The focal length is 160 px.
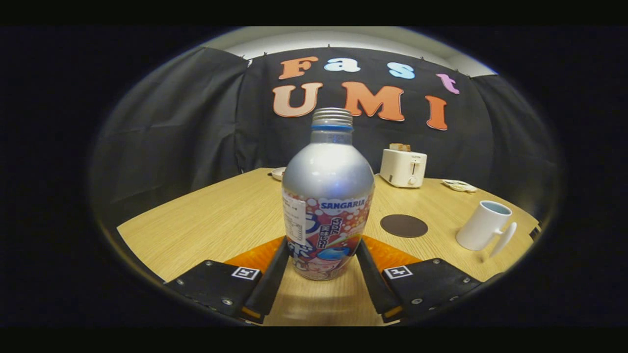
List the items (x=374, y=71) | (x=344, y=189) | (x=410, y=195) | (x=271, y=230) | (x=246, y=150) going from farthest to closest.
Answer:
(x=246, y=150) → (x=374, y=71) → (x=410, y=195) → (x=271, y=230) → (x=344, y=189)

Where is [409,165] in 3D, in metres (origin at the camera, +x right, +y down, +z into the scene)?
(0.342, -0.075, 0.525)

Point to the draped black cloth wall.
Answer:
(167, 132)

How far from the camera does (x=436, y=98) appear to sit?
66.2 cm

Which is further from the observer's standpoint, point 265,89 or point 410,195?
point 265,89

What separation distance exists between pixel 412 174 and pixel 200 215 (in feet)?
2.234

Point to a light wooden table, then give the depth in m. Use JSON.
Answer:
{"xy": [211, 220], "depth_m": 0.281}

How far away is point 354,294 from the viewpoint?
0.126 meters

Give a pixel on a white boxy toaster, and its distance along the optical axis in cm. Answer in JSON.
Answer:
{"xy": [404, 167], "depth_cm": 53.0}

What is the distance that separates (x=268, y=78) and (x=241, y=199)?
1.046m

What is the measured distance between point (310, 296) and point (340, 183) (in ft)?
0.460

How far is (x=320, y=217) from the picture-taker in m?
0.099

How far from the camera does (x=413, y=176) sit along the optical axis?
0.524 m

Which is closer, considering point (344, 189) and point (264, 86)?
point (344, 189)

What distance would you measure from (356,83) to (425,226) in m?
0.969

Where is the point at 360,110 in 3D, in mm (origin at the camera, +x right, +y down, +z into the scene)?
(258, -499, 850)

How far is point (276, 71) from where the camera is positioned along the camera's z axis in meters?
0.853

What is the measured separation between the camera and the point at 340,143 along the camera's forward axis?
0.103 metres

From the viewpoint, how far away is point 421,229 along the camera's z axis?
0.255m

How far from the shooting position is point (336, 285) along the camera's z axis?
143 mm
